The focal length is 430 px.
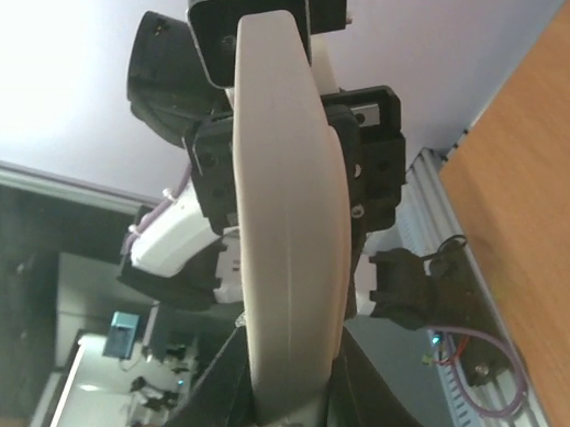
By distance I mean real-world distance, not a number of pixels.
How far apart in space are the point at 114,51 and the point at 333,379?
67.3 cm

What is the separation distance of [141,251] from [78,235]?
1.781 ft

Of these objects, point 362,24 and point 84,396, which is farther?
point 84,396

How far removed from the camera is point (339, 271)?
0.214 ft

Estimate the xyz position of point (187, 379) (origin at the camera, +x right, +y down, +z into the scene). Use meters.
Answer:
(-0.782, 1.324, 3.500)

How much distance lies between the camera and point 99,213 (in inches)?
35.19

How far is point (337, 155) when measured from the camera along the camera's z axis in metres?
0.068

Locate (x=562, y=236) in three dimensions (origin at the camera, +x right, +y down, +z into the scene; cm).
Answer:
(30.4, 2.5, 46.8)

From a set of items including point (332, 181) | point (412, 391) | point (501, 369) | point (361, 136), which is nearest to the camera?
point (332, 181)

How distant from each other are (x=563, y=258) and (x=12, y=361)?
432.7cm

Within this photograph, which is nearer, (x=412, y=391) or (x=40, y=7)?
(x=40, y=7)

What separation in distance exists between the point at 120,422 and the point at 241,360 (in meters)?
4.190

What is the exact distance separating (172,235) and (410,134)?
502 mm

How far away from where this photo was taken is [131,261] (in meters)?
0.482

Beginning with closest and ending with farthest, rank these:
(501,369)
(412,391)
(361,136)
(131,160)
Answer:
1. (361,136)
2. (501,369)
3. (412,391)
4. (131,160)

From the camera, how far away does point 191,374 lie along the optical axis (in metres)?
3.377

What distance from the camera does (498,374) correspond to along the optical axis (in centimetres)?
50.9

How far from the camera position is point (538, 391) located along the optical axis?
0.455 m

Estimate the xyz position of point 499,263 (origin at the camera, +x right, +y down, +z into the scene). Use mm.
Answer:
(274, 64, 551)

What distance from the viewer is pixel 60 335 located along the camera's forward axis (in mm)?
3665

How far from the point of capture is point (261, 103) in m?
0.069

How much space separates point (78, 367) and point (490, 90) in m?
3.834

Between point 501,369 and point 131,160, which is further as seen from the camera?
point 131,160
